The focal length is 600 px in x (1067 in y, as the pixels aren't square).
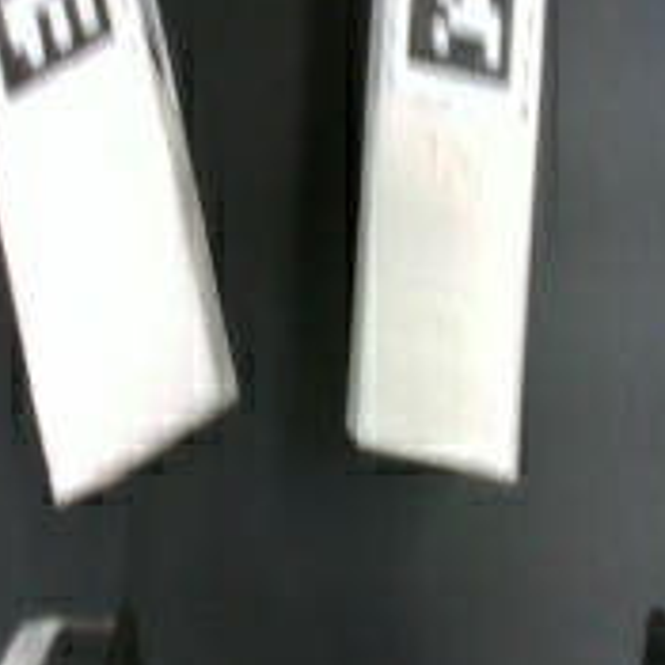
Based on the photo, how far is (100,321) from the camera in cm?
10.8

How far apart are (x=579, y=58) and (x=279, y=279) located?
0.078 metres

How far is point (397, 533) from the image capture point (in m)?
0.139

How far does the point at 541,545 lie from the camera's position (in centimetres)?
14.0

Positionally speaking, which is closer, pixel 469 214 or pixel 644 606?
pixel 469 214

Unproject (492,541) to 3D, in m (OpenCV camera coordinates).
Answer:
(0.038, 0.028, 0.140)

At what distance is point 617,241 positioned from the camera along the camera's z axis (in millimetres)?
143

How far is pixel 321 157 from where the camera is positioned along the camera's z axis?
140 mm

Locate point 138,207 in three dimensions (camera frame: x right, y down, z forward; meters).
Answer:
(-0.035, -0.013, 0.109)

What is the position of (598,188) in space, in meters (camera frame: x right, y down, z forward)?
(0.064, -0.020, 0.143)

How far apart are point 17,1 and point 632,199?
5.26 inches

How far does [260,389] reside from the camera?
0.138 meters

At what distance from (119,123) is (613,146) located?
0.365 feet

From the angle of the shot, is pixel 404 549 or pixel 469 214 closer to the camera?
pixel 469 214

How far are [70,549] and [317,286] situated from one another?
0.210 feet

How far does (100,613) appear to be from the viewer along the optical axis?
0.135 metres

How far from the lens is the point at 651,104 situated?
14.4 cm

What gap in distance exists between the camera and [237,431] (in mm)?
138

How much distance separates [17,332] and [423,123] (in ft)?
0.306

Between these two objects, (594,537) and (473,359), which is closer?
(473,359)

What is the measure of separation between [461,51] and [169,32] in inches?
2.67
